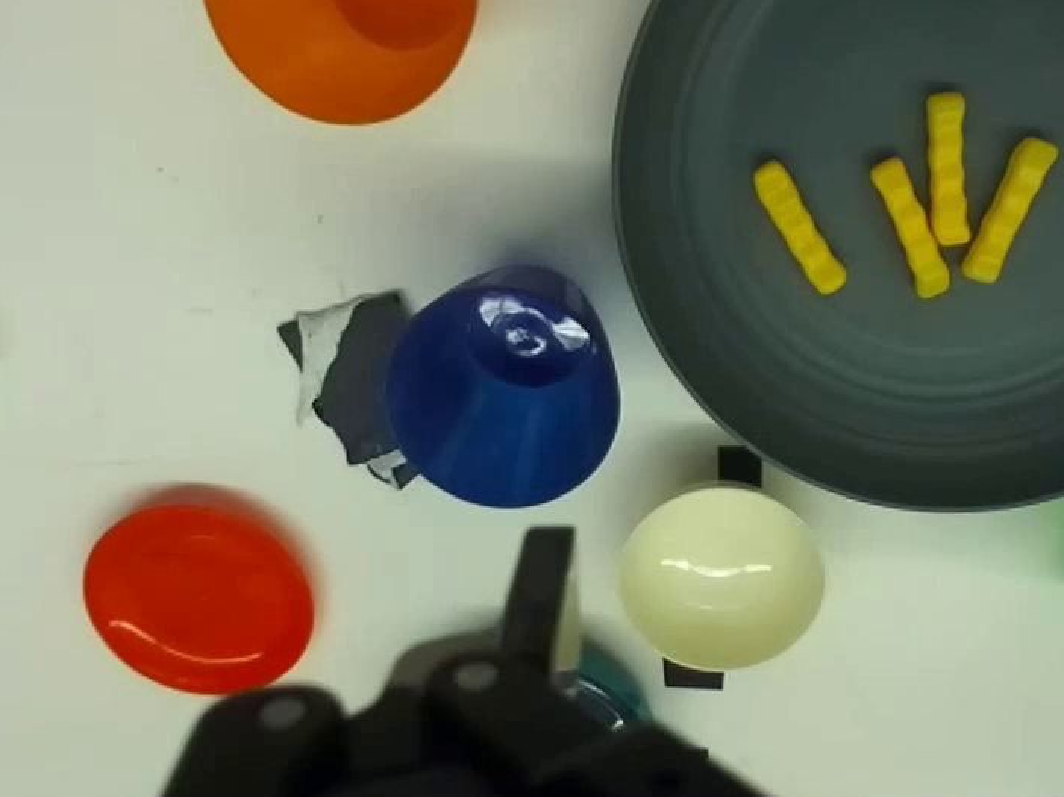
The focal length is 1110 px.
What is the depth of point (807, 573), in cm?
43.2
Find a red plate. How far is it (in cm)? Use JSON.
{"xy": [197, 582], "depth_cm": 46.9}
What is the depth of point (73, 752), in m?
0.516
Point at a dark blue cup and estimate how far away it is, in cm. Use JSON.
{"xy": [500, 393], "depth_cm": 40.2}
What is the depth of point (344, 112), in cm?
32.7
